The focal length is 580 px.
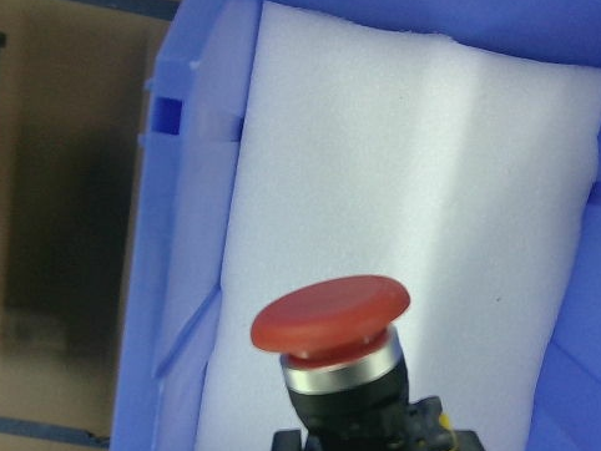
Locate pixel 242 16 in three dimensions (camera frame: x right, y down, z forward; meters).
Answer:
(-0.023, -0.084, 0.238)

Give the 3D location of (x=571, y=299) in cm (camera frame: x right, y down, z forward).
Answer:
(14.0, 3.8, 28.9)

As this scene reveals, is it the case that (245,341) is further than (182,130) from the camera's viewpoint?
Yes

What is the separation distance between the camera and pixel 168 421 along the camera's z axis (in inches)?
8.43

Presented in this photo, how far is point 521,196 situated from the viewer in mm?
291

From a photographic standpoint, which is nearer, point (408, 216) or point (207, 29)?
point (207, 29)

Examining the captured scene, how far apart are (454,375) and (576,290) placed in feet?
0.255

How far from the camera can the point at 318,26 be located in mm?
283

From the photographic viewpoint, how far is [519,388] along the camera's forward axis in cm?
30.5

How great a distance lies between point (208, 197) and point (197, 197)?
2.4cm

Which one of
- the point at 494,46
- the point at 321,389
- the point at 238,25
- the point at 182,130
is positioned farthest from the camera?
the point at 494,46

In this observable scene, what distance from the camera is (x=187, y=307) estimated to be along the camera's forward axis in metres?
0.230

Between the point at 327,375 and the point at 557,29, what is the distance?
0.708 ft

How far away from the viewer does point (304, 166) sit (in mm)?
293

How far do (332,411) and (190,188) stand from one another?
95 millimetres

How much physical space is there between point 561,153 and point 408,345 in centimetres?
12.7

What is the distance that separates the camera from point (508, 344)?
11.90 inches

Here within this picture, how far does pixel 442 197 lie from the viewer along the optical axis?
291 mm

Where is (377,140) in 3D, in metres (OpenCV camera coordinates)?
(0.038, -0.043, 0.289)

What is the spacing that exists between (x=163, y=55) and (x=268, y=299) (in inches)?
6.16

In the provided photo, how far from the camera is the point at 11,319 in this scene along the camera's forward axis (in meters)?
0.321

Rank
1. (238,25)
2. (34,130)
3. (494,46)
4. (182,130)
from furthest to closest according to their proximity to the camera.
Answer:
(34,130)
(494,46)
(238,25)
(182,130)

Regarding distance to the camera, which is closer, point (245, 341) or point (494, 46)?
point (494, 46)
